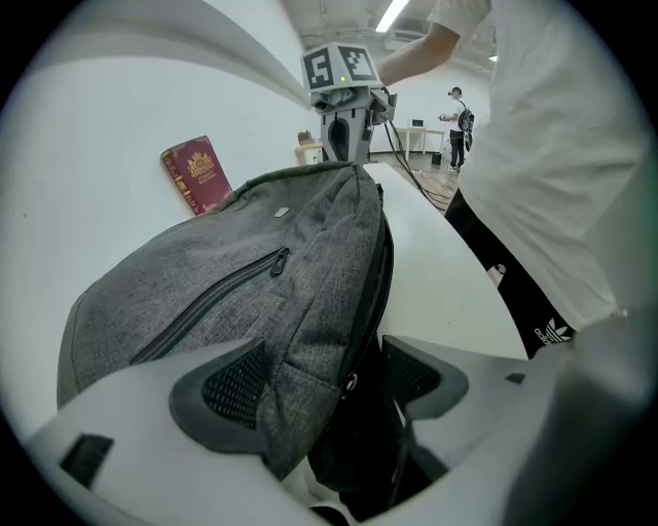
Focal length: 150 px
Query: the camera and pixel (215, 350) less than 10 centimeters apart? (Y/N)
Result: Y
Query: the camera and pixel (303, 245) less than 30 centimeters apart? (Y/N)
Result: Y
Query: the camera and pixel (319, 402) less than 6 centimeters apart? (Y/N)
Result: N
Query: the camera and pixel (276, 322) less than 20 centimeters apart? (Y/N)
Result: Y
